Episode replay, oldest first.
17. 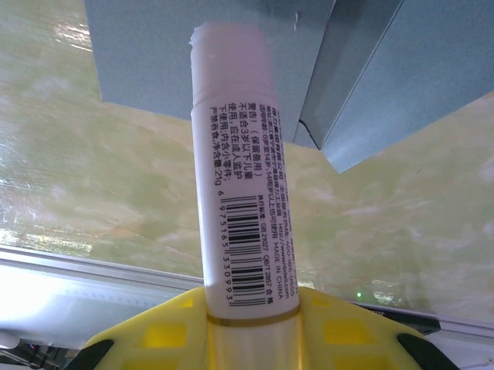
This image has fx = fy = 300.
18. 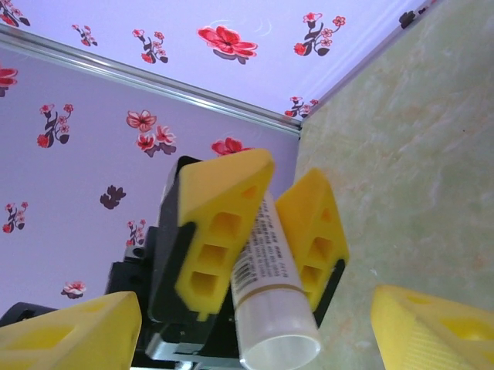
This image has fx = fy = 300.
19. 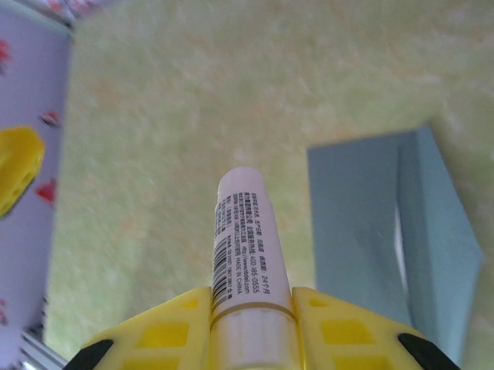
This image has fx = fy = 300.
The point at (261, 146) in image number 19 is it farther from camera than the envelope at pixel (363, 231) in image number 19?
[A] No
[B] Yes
[B] Yes
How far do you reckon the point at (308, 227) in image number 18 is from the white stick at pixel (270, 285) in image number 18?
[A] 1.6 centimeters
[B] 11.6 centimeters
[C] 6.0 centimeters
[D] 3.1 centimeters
[D] 3.1 centimeters
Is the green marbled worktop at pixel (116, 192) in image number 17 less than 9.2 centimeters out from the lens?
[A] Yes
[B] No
[B] No
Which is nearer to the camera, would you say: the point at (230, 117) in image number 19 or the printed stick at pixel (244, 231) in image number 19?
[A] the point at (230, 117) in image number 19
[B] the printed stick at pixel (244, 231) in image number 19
[B] the printed stick at pixel (244, 231) in image number 19
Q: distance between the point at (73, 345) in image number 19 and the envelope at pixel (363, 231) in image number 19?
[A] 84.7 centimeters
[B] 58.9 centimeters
[B] 58.9 centimeters
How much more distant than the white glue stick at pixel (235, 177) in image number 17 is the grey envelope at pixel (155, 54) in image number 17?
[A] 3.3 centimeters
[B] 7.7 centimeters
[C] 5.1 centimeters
[C] 5.1 centimeters
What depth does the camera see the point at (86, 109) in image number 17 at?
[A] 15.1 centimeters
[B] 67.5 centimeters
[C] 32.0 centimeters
[A] 15.1 centimeters
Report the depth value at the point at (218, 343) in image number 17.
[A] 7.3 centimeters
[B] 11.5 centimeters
[A] 7.3 centimeters
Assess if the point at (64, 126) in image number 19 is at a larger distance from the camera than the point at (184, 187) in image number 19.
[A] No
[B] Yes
[B] Yes
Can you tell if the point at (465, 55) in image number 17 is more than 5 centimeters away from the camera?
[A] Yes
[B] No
[A] Yes
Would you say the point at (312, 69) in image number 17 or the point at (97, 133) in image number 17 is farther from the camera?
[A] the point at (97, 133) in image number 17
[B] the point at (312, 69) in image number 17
[A] the point at (97, 133) in image number 17
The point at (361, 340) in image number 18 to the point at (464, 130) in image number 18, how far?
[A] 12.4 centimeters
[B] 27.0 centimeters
[B] 27.0 centimeters
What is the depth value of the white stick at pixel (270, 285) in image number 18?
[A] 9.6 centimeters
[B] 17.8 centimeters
[A] 9.6 centimeters
